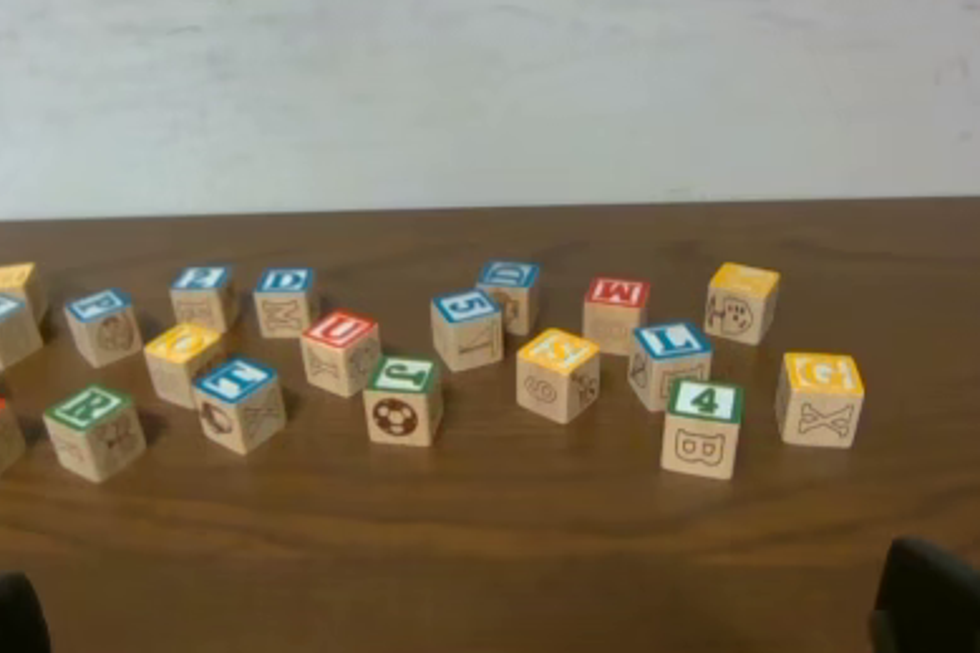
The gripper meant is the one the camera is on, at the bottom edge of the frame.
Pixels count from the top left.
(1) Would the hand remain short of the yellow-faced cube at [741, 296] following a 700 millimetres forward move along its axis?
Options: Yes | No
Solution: No
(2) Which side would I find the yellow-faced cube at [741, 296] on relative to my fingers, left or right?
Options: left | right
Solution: right
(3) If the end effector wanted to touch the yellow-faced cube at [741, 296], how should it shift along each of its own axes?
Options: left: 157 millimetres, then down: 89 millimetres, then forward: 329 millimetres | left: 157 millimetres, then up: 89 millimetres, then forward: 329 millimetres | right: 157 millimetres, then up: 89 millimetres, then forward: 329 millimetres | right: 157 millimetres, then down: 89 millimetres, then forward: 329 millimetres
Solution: right: 157 millimetres, then down: 89 millimetres, then forward: 329 millimetres
